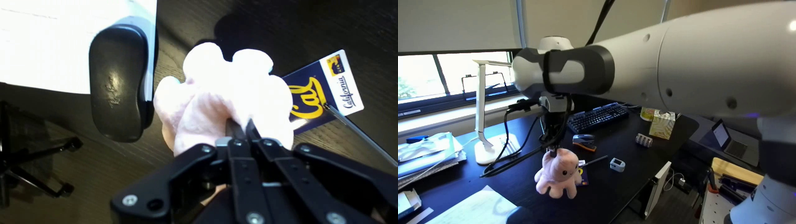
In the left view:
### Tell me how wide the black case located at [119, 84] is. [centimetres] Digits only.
8.4

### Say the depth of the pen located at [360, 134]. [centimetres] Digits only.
33.8

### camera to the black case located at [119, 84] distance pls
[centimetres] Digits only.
30.3

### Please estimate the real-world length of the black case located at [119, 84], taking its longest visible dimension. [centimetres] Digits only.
17.5

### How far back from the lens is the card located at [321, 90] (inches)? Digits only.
12.5

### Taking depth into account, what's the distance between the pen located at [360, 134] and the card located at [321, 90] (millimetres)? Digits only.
96

